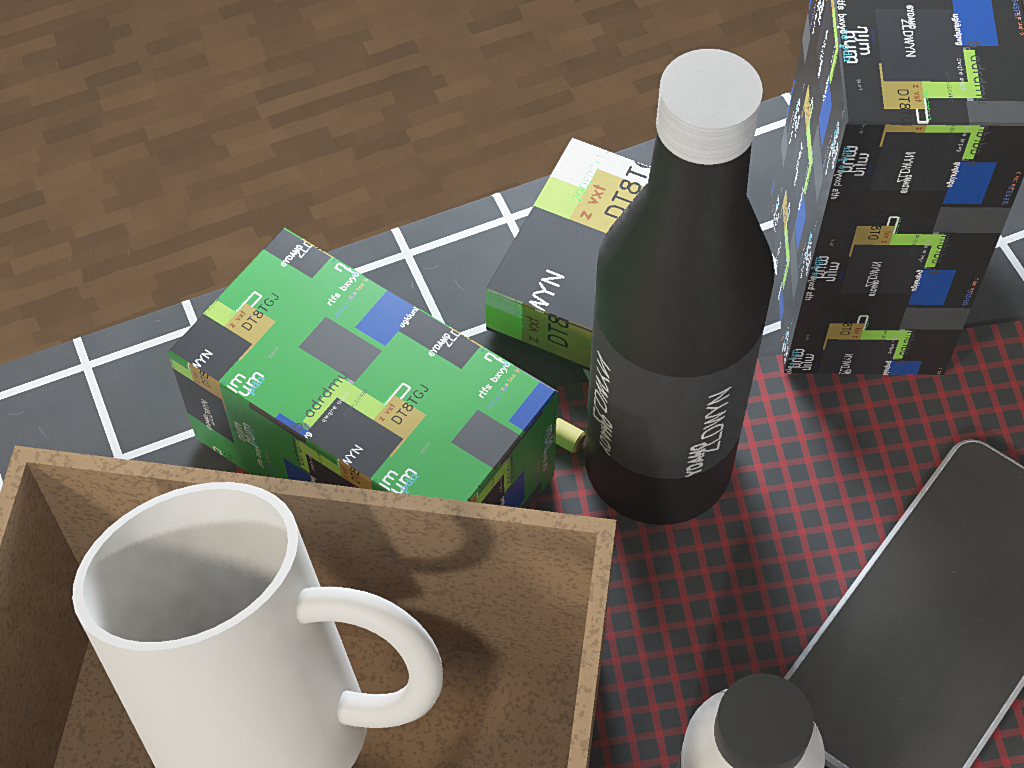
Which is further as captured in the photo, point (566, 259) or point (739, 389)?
point (566, 259)

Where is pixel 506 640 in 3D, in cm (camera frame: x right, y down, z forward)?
(-0.2, 9.5, 66.1)

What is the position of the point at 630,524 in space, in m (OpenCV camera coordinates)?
(0.047, 0.056, 0.706)

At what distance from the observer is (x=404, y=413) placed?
0.653m

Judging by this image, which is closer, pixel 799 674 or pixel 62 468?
pixel 62 468

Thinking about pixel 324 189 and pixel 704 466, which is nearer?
pixel 704 466

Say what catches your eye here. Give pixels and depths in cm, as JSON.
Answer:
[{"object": "box", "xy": [359, 388], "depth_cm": 65.8}, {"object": "bottle", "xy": [681, 303], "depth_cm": 57.7}]

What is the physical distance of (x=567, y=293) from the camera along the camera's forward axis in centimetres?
72.4

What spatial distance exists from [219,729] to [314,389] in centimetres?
17.8

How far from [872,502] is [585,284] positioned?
14.5 cm

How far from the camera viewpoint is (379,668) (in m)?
0.673

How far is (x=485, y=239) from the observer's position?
2.558 ft

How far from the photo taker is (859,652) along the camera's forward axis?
2.197 feet

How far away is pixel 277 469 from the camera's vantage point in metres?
0.692

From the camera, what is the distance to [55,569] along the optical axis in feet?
2.064

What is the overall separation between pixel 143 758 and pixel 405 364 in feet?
0.572

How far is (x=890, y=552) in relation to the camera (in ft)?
2.265

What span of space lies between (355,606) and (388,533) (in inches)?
3.70
